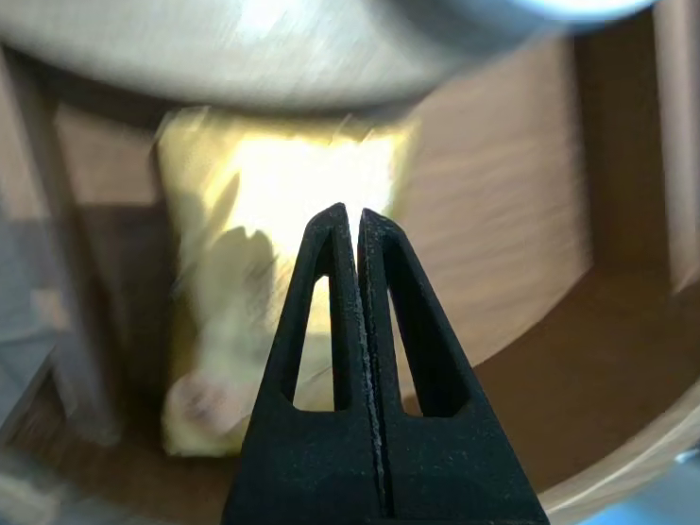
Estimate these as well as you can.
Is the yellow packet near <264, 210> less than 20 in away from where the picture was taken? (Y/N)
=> Y
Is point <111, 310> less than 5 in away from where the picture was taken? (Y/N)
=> N
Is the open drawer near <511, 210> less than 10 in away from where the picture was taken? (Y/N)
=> N
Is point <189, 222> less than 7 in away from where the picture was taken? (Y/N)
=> N
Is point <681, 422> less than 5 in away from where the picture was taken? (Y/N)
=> N
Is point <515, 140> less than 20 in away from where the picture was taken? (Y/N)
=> Y
